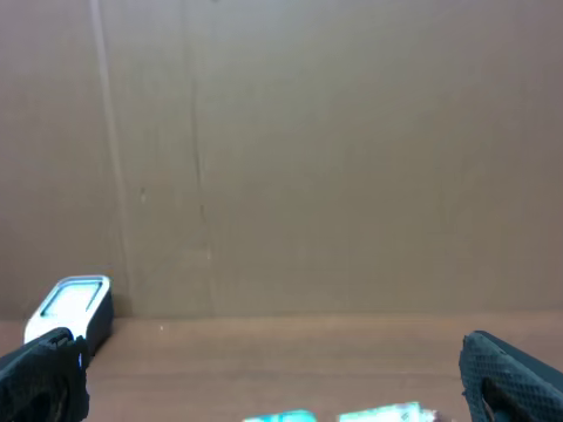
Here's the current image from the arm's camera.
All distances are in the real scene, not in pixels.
### What is the direct line distance between point (60, 124) and point (331, 52)?
45.1 centimetres

### what's the gap in depth from point (331, 52) to point (5, 291)
14.1 centimetres

### Looking at this photo, what's the depth of point (522, 165)?
57.7 centimetres

### How far off is point (60, 124) from whoever took this picture?
61.9 centimetres

### How far off is point (189, 130) from whoever took this picture?
60.4 centimetres

### Can you tell how far point (169, 232) is from the camera?
64.7 centimetres

### Is point (214, 196) less than 140 centimetres away from where the picture was taken? Write 1 for yes and 0 for no.
1

### What's the 3D distance point (522, 165) to point (189, 130)?
51.7 centimetres

